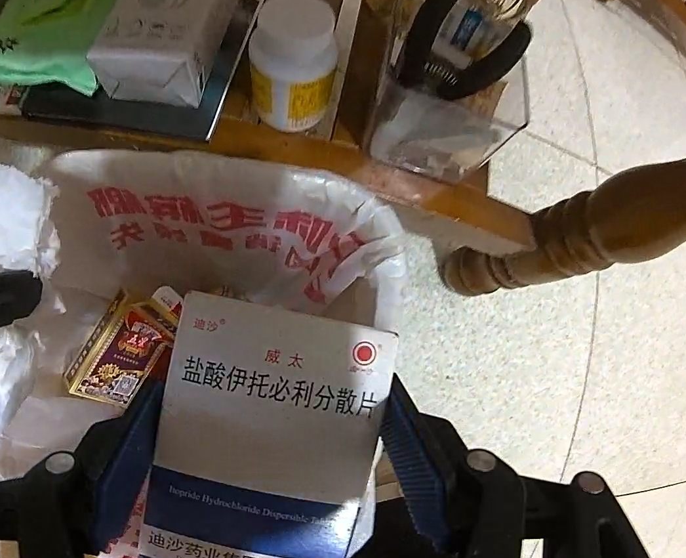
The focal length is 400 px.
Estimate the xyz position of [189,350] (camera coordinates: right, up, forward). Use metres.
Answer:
(-0.040, -0.019, 0.099)

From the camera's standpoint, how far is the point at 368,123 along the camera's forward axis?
9.38 inches

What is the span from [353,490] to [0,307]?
118 millimetres

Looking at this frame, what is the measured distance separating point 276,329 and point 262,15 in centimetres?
15.8

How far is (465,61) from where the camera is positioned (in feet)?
0.69

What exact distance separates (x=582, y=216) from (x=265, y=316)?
0.22 m

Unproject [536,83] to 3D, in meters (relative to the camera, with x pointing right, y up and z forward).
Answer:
(0.309, 0.294, 0.518)

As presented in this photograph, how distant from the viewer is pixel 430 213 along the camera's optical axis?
267 millimetres

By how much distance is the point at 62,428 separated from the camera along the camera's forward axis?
8.72 inches

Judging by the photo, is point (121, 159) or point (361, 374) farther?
point (121, 159)

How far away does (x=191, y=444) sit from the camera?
94 mm

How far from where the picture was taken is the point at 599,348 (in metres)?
0.49

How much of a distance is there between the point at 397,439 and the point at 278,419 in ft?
0.10

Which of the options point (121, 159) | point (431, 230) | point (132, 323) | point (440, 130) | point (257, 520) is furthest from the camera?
point (431, 230)

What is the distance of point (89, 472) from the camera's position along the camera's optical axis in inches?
2.43

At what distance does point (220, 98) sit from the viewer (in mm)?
229

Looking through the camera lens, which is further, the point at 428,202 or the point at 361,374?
the point at 428,202

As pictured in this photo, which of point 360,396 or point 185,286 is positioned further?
point 185,286

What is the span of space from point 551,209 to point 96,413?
1.258 ft

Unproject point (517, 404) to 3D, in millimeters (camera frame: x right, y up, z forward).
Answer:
(221, -152, 452)

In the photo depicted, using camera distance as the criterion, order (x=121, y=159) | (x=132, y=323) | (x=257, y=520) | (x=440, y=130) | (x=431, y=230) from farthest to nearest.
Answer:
(x=431, y=230) → (x=132, y=323) → (x=440, y=130) → (x=121, y=159) → (x=257, y=520)

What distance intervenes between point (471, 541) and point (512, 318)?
444mm

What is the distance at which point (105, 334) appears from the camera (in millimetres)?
239
